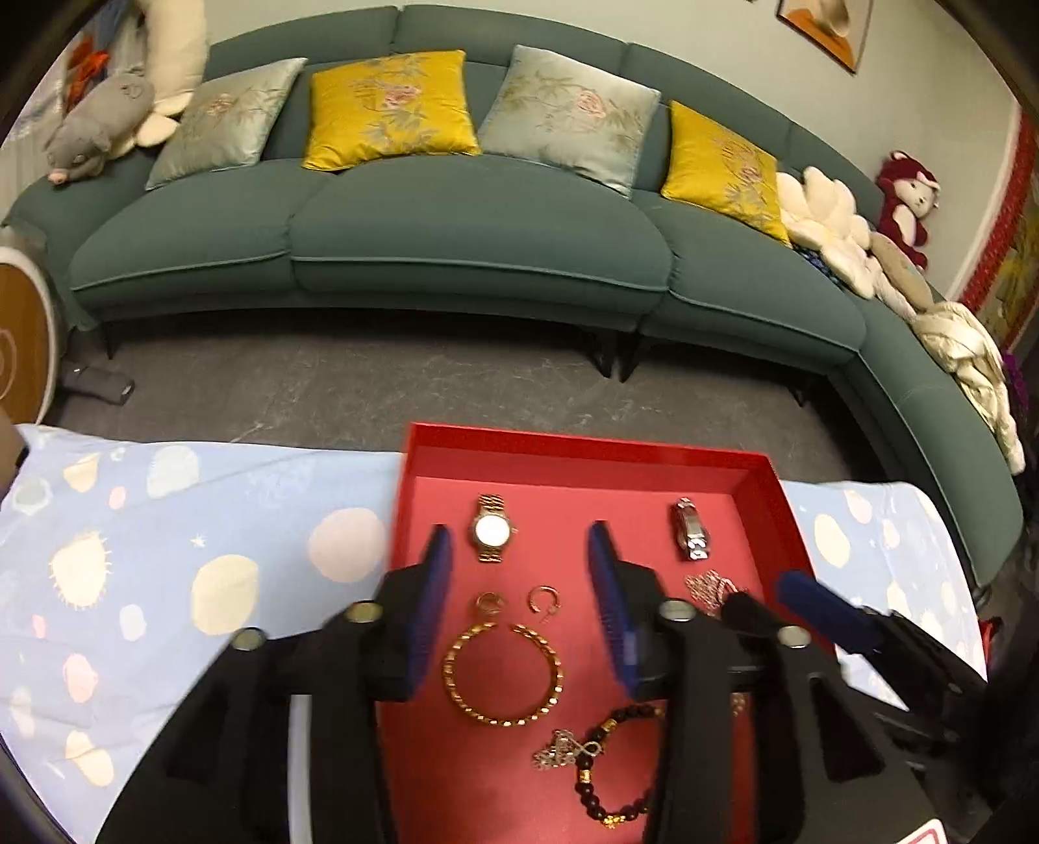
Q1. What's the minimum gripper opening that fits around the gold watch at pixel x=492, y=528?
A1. 2.3 cm

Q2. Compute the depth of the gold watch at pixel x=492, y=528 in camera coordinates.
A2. 21.0 cm

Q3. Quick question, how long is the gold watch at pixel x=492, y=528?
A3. 3.7 cm

